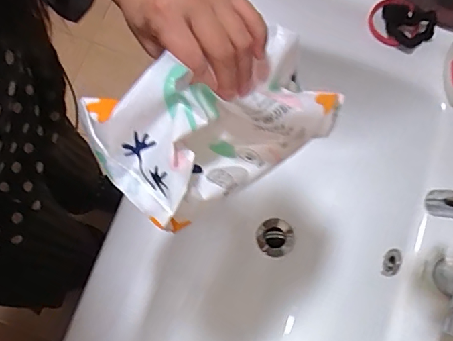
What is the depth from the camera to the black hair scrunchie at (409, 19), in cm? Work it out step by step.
Edge pixels: (382, 17), (436, 17)
Real size parallel to the image plane: about 7.4 cm
Size in pixels = 436 - 382 = 54 px
Focal length: about 440 px
Depth = focal length * real size / size in pixels = 440 * 7.4 / 54 = 60.3 cm
